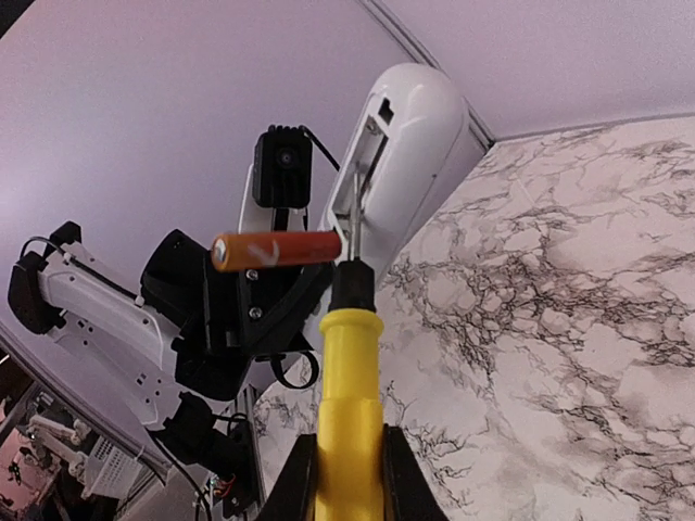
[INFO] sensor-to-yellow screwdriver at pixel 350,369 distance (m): 0.096
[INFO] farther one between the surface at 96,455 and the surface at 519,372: surface at 96,455
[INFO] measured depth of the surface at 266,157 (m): 0.231
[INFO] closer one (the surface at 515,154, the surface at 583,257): surface at 583,257
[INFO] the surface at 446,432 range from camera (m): 0.307
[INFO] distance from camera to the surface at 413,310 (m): 0.499
